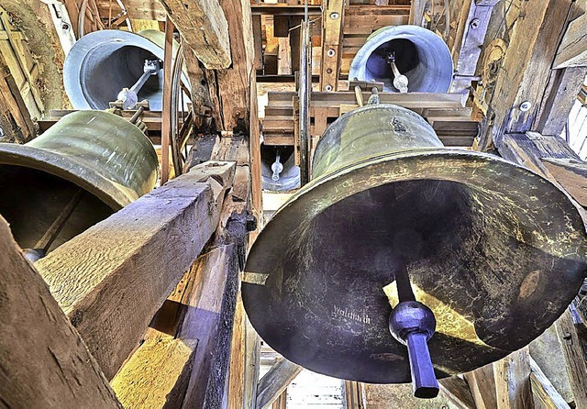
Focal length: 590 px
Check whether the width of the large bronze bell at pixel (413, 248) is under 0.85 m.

no

